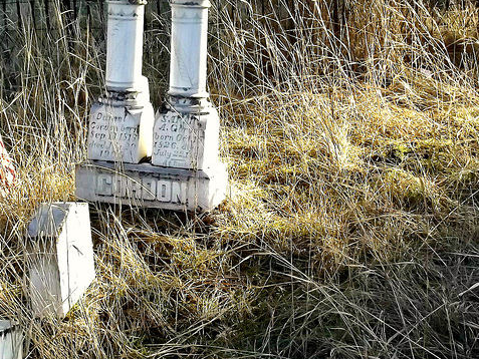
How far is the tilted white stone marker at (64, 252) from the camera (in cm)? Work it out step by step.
Edge pixels: (53, 203), (63, 317)
True span parallel to the image plane ≈ 38.3 cm
Span in the image = √((63 − 53)² + (317 − 203)²) = 114 px
Focal length ≈ 840 px
Depth = focal length × true span / span in the image = 840 × 38.3 / 114 = 282.2 cm
